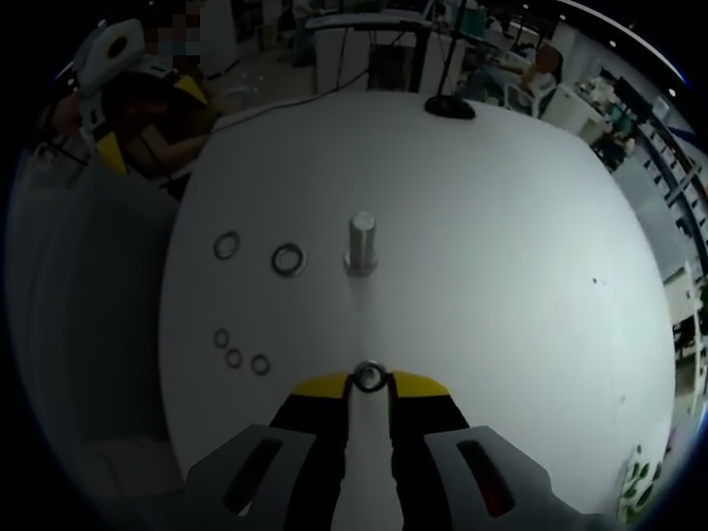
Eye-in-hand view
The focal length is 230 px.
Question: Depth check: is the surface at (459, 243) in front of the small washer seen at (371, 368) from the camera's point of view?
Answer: No.

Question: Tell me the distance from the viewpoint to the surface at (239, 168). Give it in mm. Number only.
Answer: 281

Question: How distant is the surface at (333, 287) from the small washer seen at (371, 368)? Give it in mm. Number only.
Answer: 101

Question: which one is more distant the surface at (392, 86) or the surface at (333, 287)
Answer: surface at (392, 86)

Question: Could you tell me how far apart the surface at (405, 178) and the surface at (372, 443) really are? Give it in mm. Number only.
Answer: 288

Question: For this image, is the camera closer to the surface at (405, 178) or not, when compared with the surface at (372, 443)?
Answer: No.

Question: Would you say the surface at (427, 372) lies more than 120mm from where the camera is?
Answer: Yes.

